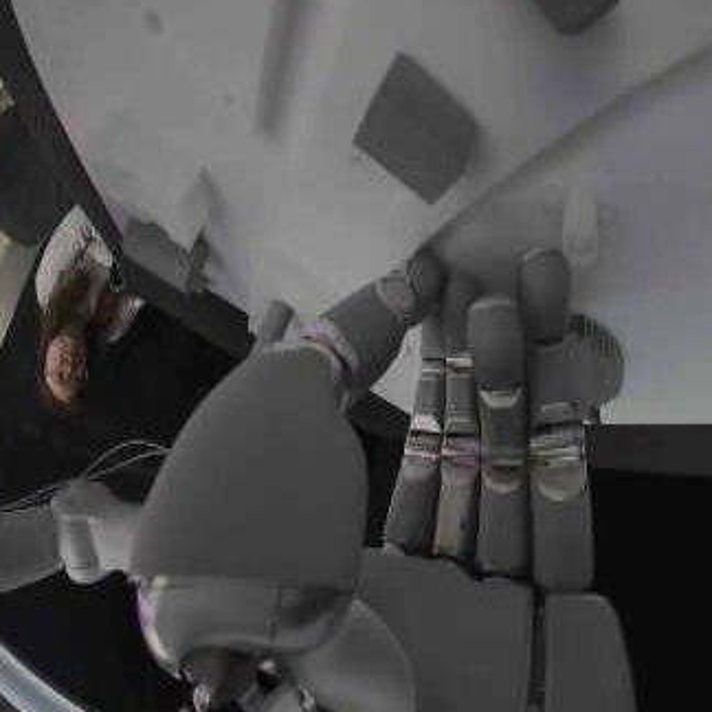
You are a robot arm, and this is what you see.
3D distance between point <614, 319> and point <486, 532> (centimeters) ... 8
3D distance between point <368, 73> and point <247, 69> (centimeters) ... 4
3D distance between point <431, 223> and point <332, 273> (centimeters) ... 7
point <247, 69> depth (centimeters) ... 7
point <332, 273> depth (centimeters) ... 16
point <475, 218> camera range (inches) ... 4
